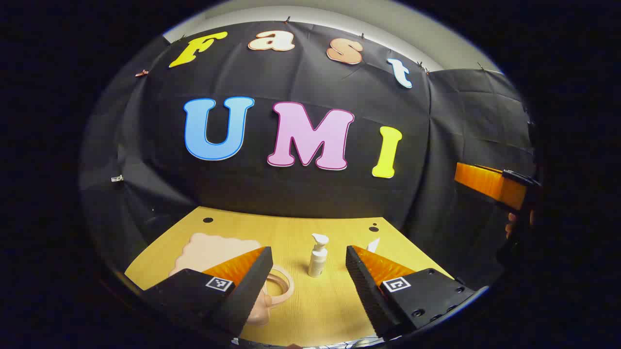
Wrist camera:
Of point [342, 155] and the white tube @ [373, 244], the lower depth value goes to the white tube @ [373, 244].
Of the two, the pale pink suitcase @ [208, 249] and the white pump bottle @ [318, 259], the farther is the white pump bottle.
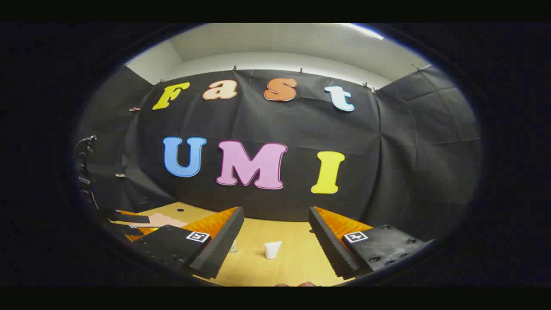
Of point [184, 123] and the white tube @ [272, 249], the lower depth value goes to the white tube @ [272, 249].
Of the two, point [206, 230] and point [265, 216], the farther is point [265, 216].
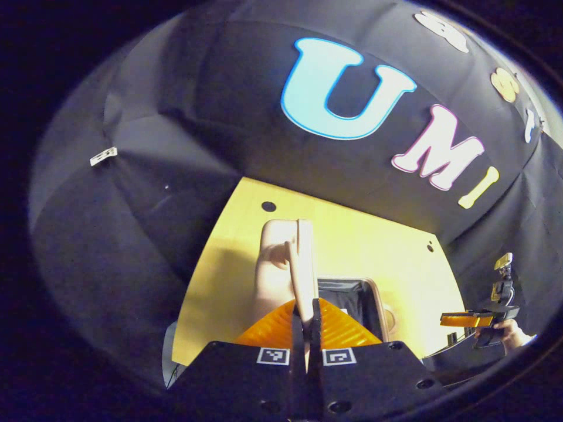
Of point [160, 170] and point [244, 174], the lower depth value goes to point [160, 170].
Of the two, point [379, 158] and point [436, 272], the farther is point [436, 272].
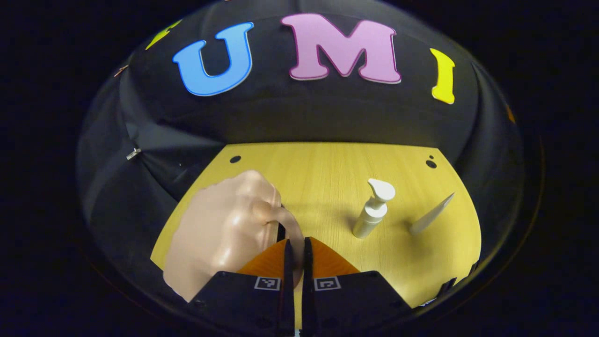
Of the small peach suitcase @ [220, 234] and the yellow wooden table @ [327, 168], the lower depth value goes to the small peach suitcase.
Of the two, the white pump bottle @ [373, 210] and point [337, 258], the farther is the white pump bottle @ [373, 210].
